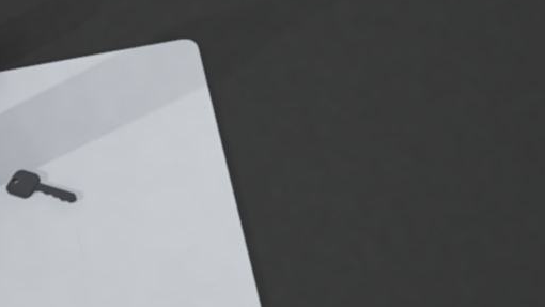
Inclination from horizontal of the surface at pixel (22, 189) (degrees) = 1 deg
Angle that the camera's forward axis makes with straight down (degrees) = 33 deg
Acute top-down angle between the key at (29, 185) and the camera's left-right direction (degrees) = 18 deg
